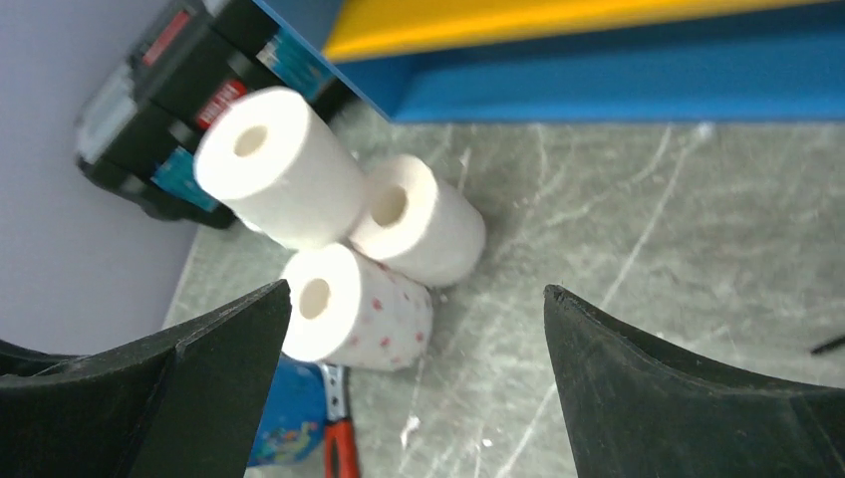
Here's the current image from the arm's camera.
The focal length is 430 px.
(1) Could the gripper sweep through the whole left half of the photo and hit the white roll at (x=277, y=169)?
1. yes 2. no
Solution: 1
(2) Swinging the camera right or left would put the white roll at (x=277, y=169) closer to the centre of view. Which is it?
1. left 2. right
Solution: 1
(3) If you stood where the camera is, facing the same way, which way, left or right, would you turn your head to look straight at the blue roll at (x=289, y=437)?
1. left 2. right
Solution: 1
